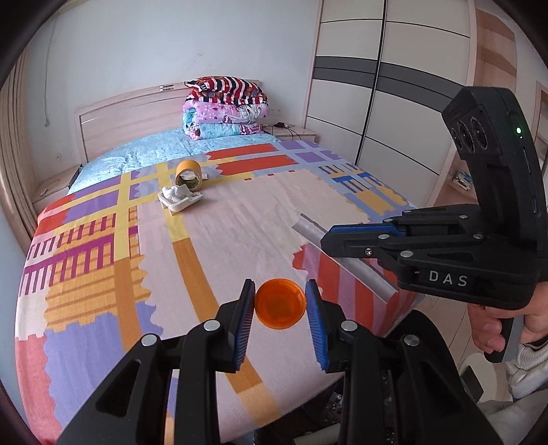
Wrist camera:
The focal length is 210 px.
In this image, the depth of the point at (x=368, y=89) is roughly 1.47 meters.
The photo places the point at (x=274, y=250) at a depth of 0.26 meters.
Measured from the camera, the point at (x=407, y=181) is 1.54 meters away.
